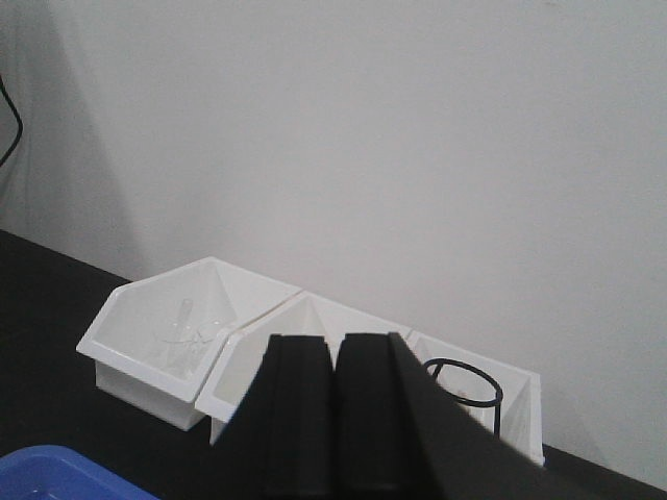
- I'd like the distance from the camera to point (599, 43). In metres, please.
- ~0.587 metres
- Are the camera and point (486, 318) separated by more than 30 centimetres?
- Yes
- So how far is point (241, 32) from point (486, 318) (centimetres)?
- ~53.2 centimetres
